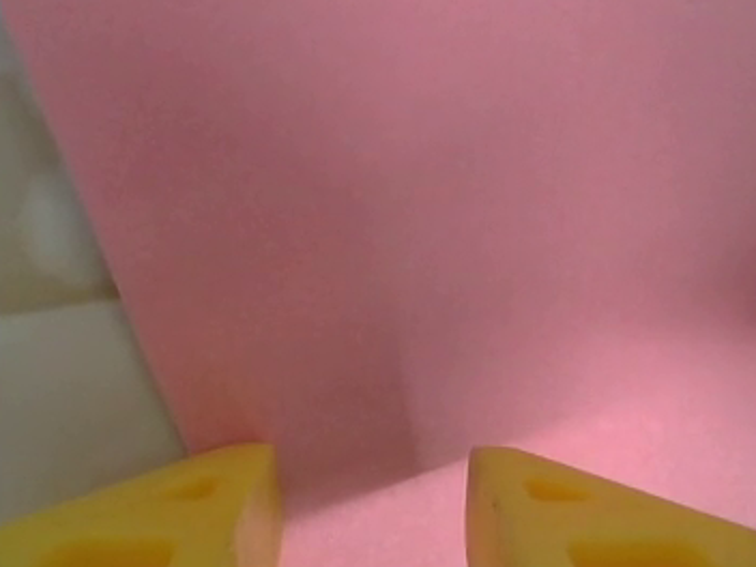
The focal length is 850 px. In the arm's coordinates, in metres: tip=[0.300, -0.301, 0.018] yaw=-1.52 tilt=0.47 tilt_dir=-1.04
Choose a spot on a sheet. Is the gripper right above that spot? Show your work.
Sheet: at (445, 84)
Going straight down, the gripper lands at: (359, 467)
Gap right in the image ≈ 0.009 m
Gap up in the image ≈ 0.044 m
Image right, in the arm's axes = (cos(yaw), sin(yaw)) = (cos(-1.52), sin(-1.52)) = (0.051, -0.999)
Image up, in the arm's axes = (-sin(yaw), cos(yaw)) = (0.999, 0.051)
Move = gap right × image right + gap up × image up = 0.009 × (0.051, -0.999) + 0.044 × (0.999, 0.051) = (0.044, -0.007) m
Goal = tip + move = (0.300, -0.301) + (0.044, -0.007) = (0.344, -0.308) m
Distance to move = √(0.044² + (-0.007)²) = 0.045 m
Lined up (within 0.02 m)? 0.045 ≥ 0.02, so no
